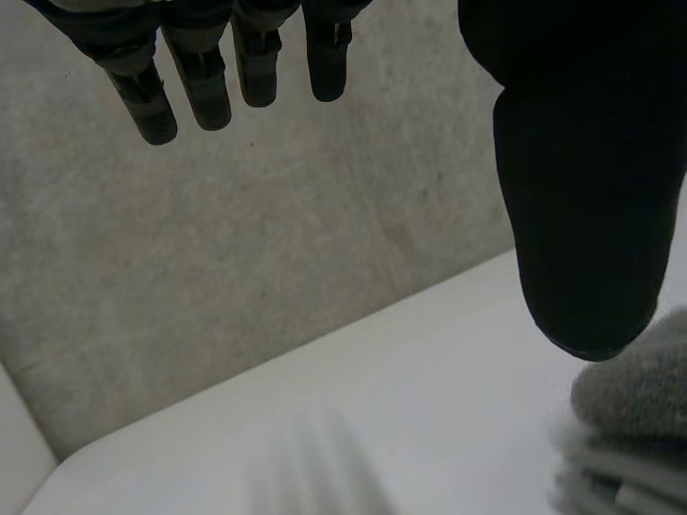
Give the 3D distance separating the spot at pixel (381, 393) and the spot at pixel (111, 398).
a) 42.9 centimeters
b) 64.0 centimeters
=> a
I'd like the distance from the camera to the spot at pixel (78, 449).
a) 131.3 centimeters
b) 60.6 centimeters
=> b
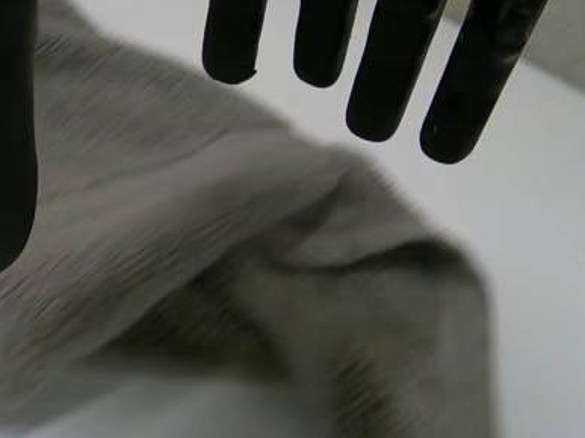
Give the 3D distance separating the spot at pixel (561, 9) and the spot at pixel (514, 136).
a) 22.6 centimeters
b) 33.9 centimeters
=> a
I'd like the distance from the camera to the spot at pixel (516, 203).
a) 195.7 centimeters
b) 38.7 centimeters
c) 114.0 centimeters
d) 66.4 centimeters
=> b
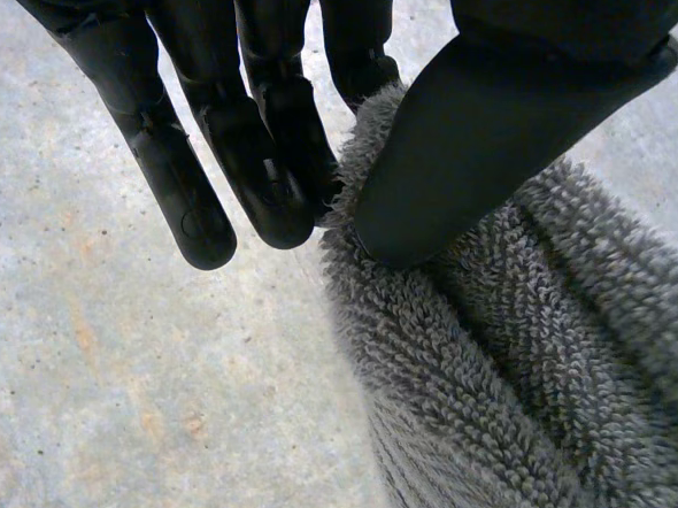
Give the 3D distance separating the spot at pixel (307, 274) and the spot at pixel (318, 336).
a) 2.8 centimeters
b) 5.3 centimeters
c) 1.4 centimeters
d) 10.3 centimeters
=> d
I'd like the distance from the camera to the spot at pixel (417, 20).
a) 21.4 centimeters
b) 94.5 centimeters
c) 45.0 centimeters
=> b
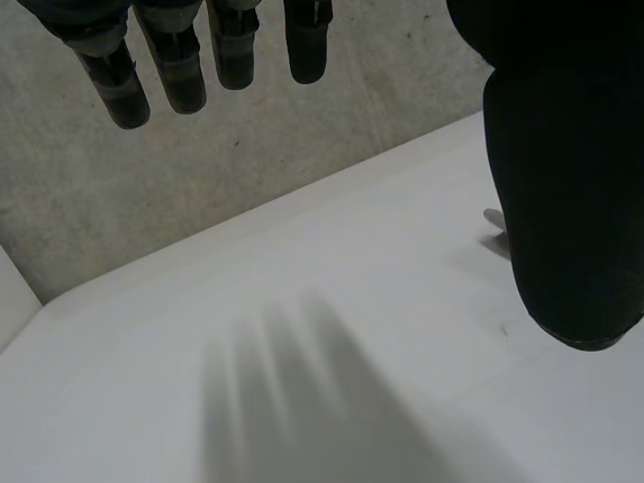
Give the 3D distance separating the spot at pixel (581, 382) and the spot at pixel (32, 100).
a) 68.4 centimeters
b) 24.0 centimeters
c) 40.5 centimeters
d) 14.2 centimeters
=> a
I'd like the distance from the camera to the spot at pixel (119, 169).
a) 16.4 centimeters
b) 63.3 centimeters
c) 32.2 centimeters
d) 8.4 centimeters
=> b
